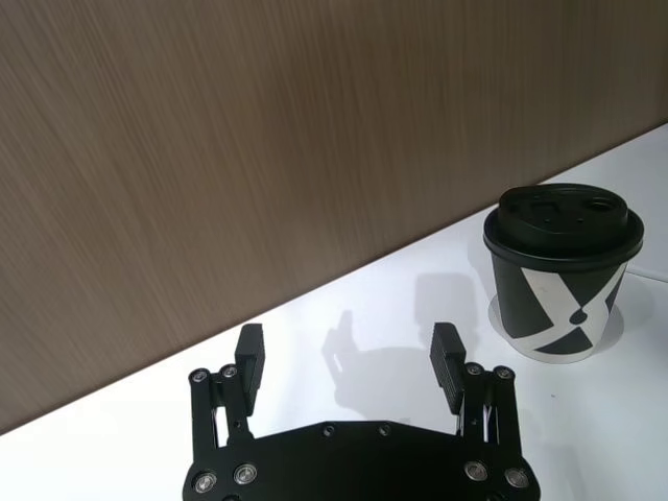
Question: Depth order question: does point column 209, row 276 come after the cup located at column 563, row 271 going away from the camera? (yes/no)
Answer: yes

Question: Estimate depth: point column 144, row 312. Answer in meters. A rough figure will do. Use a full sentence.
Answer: The distance between the lens and point column 144, row 312 is 0.36 m.

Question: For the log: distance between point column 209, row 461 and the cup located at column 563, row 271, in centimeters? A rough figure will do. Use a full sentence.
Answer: The distance from point column 209, row 461 to the cup located at column 563, row 271 is 20 cm.

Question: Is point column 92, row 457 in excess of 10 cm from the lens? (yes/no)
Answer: yes

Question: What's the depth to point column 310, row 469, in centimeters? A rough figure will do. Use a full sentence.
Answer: Point column 310, row 469 has a depth from the camera of 11 cm.

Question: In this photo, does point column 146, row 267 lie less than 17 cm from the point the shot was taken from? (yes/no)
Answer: no

